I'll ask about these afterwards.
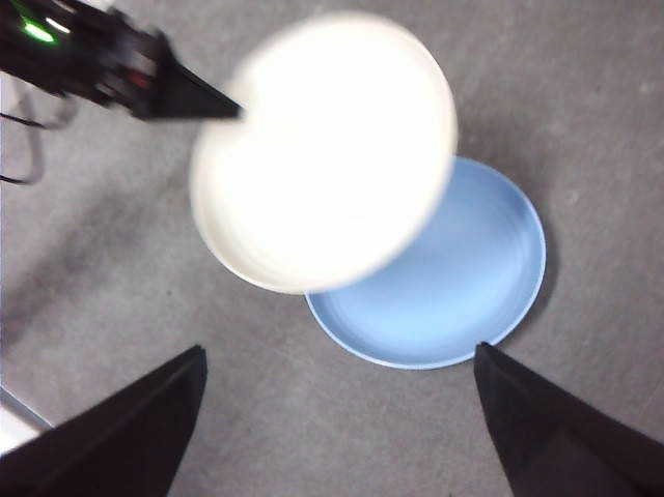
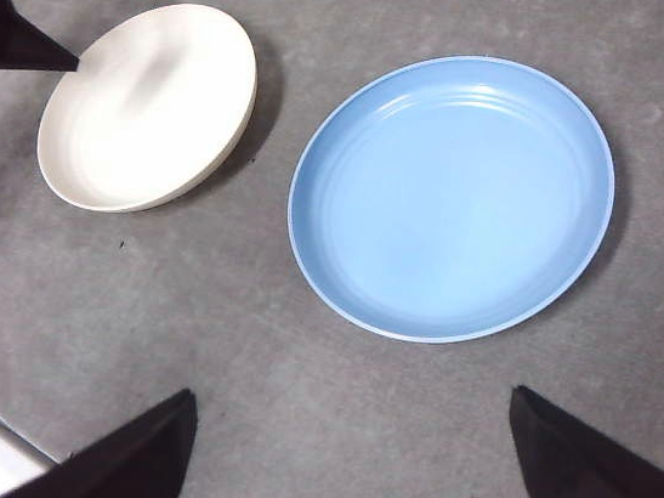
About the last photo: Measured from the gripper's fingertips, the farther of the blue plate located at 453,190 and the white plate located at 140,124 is the white plate.
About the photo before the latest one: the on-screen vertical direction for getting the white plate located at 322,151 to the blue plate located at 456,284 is down
